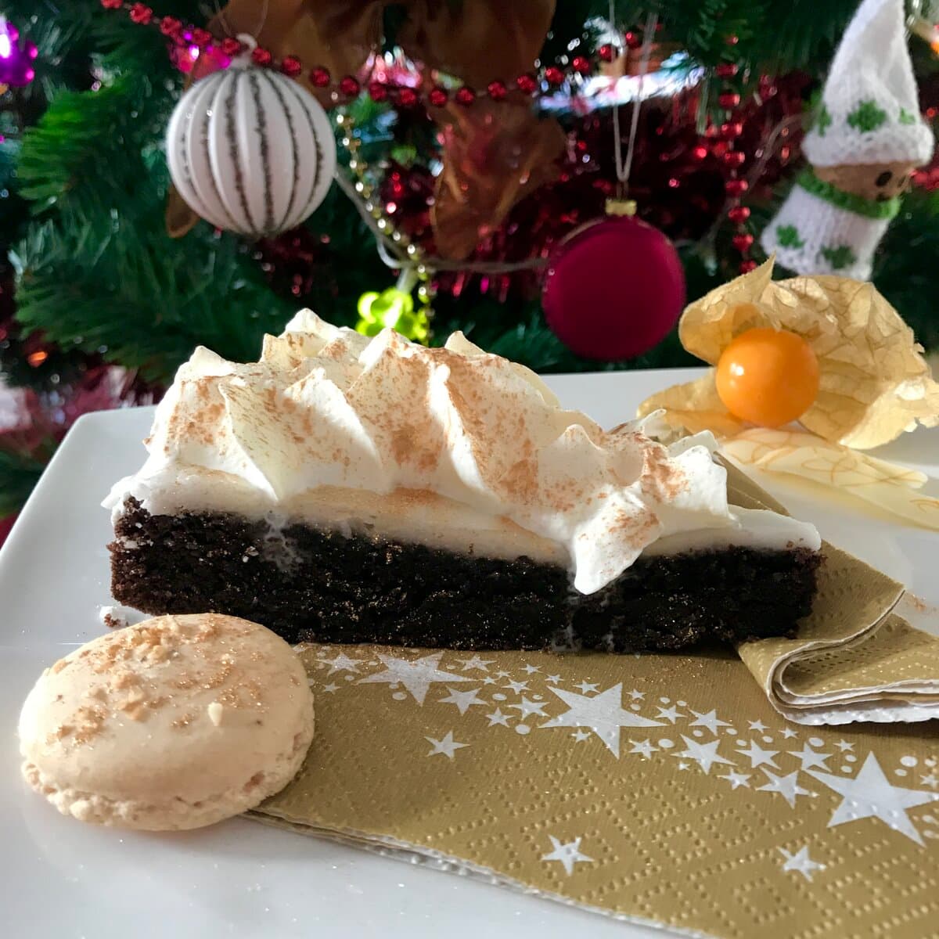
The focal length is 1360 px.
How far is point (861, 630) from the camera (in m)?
0.215
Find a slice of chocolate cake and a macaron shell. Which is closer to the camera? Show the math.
Slice of chocolate cake: at (437, 508), depth ≈ 22.3 cm
Macaron shell: at (169, 721), depth ≈ 19.0 cm
Depths: 19.0 < 22.3
Closer to the camera: macaron shell
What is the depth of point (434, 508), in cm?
22.3
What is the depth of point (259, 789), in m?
0.190
